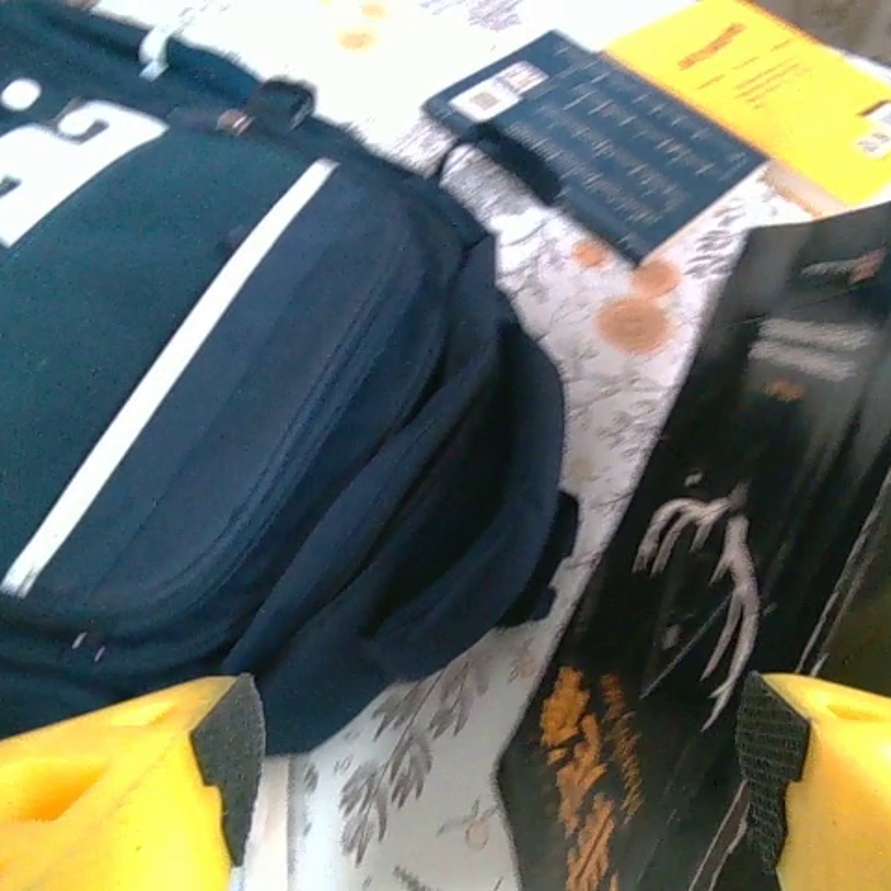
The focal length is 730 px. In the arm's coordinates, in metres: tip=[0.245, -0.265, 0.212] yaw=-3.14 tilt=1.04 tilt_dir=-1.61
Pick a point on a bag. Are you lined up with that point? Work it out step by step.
Bag: pixel (166, 372)
Where the gripper would land if it went straight down: (461, 844)
Error right in the image ≈ -0.116 m
Error up in the image ≈ 0.151 m
Image right, in the arm's axes = (cos(yaw), sin(yaw)) = (cos(-3.14), sin(-3.14)) = (-1.000, -0.002)
Image up, in the arm's axes = (-sin(yaw), cos(yaw)) = (0.002, -1.000)
Move = error right × image right + error up × image up = -0.116 × (-1.000, -0.002) + 0.151 × (0.002, -1.000) = (0.116, -0.151) m
Goal = tip + move = (0.245, -0.265) + (0.116, -0.151) = (0.361, -0.416) m
Length of the move = √(0.116² + (-0.151)²) = 0.190 m
Lined up (within 0.02 m)? 0.190 ≥ 0.02, so no
